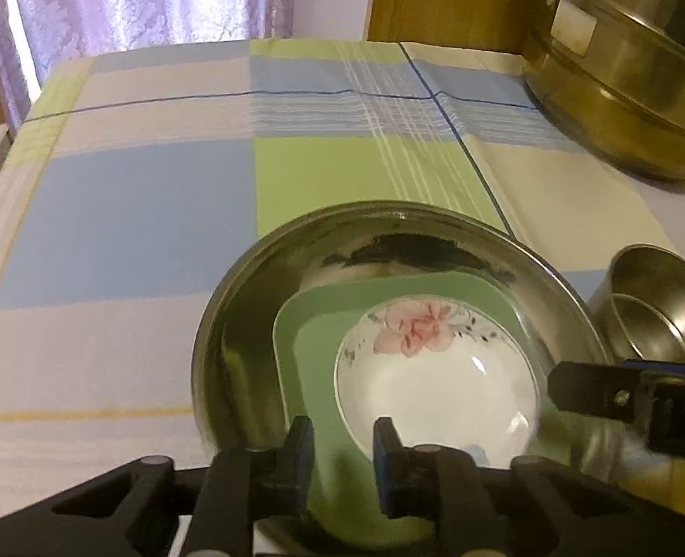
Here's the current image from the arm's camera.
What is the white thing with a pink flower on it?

It is a white dish with a floral design.

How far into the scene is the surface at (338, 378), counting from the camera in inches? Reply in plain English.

About 8.6 in from the camera.

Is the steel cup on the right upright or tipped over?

The steel cup is standing upright.

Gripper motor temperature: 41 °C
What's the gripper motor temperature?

The gripper motor temperature is 41 °C.

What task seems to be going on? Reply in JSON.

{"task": "picking up or stacking dishes in a metal basin"}

